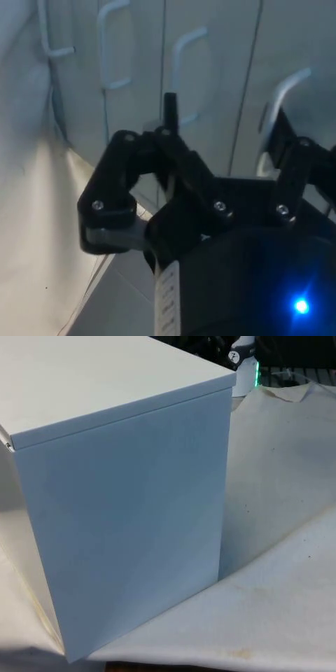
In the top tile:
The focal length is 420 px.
Operator: What distance is the surface at (145, 110) from the camera at?
1. 0.365 meters 2. 0.533 meters 3. 0.250 meters 4. 0.779 meters
Robot: 1
Operator: Nearer to camera: the surface at (1, 166), or the surface at (92, 56)?
1. the surface at (1, 166) 2. the surface at (92, 56)
Robot: 2
Operator: Does the gap between the lens and the surface at (16, 11) exceed 0.6 meters?
1. No 2. Yes
Robot: 1
Operator: If you measured from the camera, how much farther would the surface at (29, 116) be than the surface at (141, 34)?
1. 0.252 meters 2. 0.132 meters
Robot: 2
